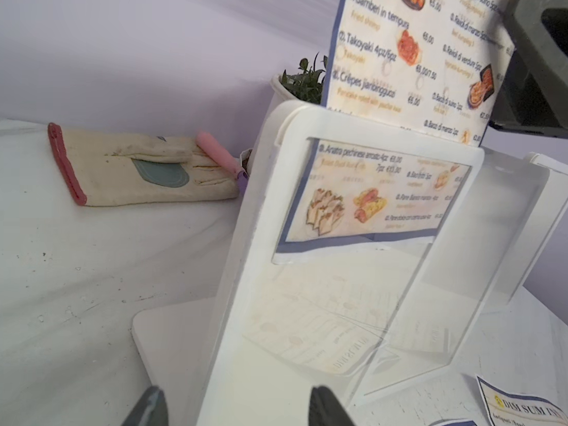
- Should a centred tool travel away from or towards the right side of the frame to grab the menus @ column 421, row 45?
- Towards.
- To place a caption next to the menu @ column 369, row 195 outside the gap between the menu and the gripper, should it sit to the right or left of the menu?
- Right.
